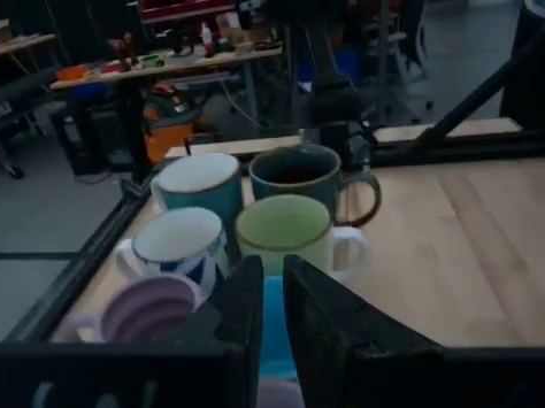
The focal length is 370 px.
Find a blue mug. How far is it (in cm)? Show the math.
Pixel: (176, 246)
Endpoints: (136, 236), (227, 259)
Size in the image = √((227 - 136)² + (259 - 236)²) = 94 px
True size ≈ 8.6 cm
Distance = focal length × true size / size in the image = 370 × 8.6 / 94 = 33.9 cm
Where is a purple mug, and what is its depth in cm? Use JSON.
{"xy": [153, 305], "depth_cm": 30.1}
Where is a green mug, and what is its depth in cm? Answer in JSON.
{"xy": [285, 228], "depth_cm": 32.2}
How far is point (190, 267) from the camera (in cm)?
31.0
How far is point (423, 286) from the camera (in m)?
0.44
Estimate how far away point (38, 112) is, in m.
3.97
